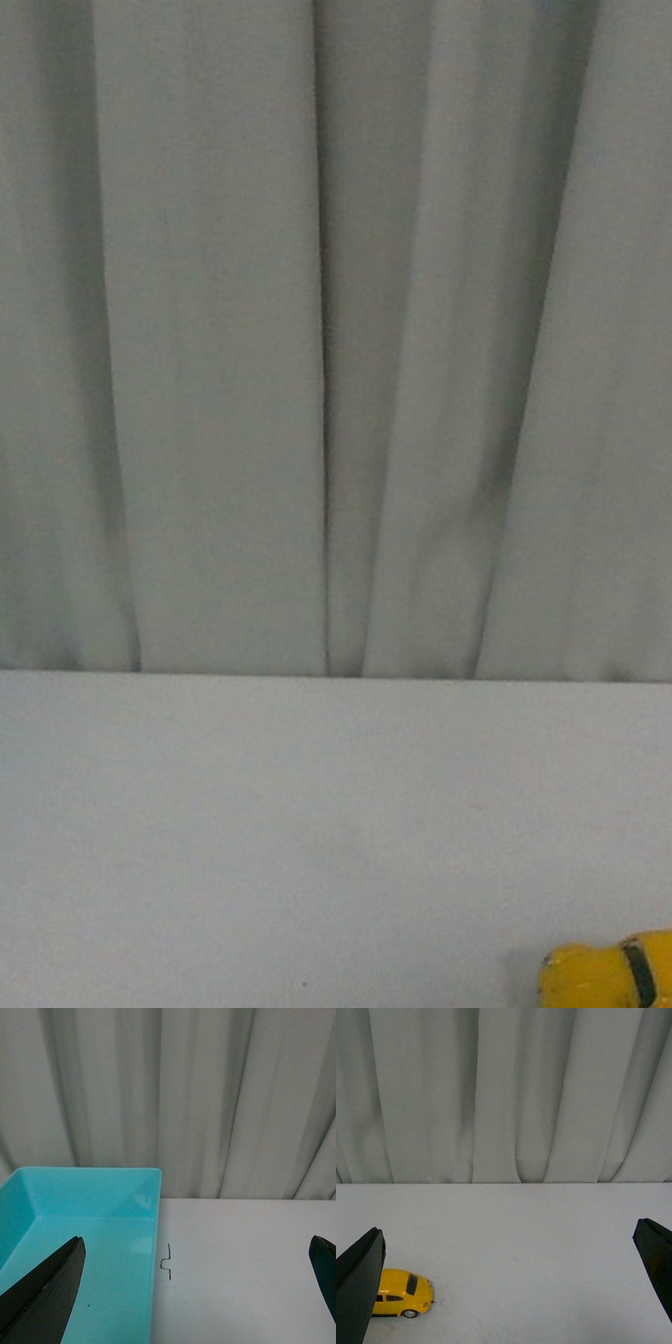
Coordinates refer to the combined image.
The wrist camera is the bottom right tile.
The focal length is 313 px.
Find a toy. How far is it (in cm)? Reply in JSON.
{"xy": [404, 1292], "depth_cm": 33.0}
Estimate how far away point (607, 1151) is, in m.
0.515
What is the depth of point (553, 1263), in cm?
41.3
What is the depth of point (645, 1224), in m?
0.097
